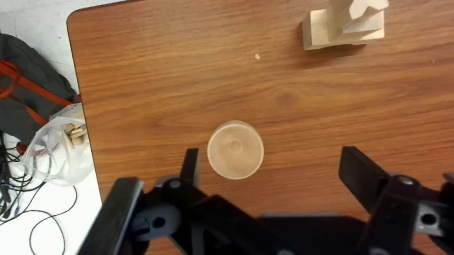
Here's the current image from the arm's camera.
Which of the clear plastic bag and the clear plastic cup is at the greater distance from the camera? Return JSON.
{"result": "clear plastic bag"}
